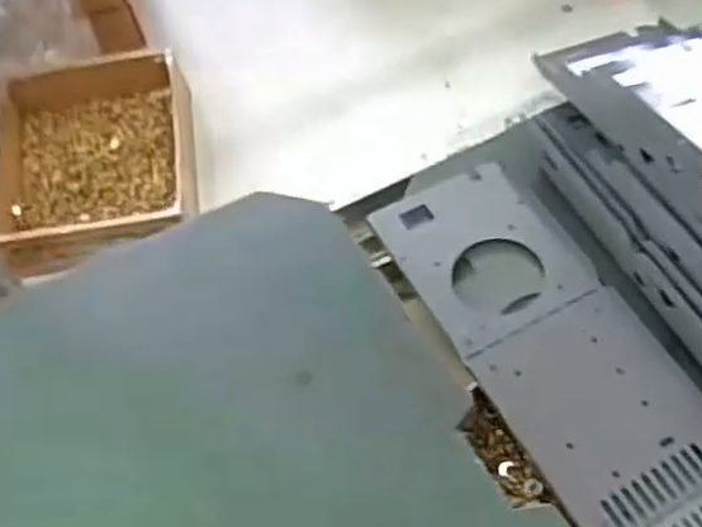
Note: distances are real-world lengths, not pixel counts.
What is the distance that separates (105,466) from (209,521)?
87 millimetres

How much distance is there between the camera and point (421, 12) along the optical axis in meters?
1.014

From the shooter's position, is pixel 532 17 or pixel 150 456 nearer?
pixel 150 456

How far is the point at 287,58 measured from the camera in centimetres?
98.9

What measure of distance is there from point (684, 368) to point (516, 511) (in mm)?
257

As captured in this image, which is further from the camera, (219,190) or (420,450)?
(219,190)

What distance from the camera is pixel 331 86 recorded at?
37.96 inches

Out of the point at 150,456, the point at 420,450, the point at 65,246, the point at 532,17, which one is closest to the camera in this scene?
the point at 420,450

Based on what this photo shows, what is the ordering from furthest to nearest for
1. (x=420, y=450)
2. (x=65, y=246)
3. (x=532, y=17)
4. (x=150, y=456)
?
(x=532, y=17) → (x=65, y=246) → (x=150, y=456) → (x=420, y=450)

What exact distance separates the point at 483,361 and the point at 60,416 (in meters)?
0.323

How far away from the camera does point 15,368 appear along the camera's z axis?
0.650m

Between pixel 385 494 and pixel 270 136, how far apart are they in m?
0.499

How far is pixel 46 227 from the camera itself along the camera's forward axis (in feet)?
2.912

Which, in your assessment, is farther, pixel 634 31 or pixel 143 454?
pixel 634 31

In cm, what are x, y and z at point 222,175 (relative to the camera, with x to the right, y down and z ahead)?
(-12.6, -8.8, 93.8)

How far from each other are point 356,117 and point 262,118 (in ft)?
0.329

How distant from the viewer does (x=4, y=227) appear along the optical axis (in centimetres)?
89.4

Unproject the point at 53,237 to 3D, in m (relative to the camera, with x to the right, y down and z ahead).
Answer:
(-0.266, -0.019, 0.861)

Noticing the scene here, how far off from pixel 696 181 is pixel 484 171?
0.262 m

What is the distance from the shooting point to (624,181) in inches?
28.13

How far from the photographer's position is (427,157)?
35.15 inches

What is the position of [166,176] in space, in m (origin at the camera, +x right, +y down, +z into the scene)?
(-0.171, -0.081, 0.890)

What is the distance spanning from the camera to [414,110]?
0.923 meters
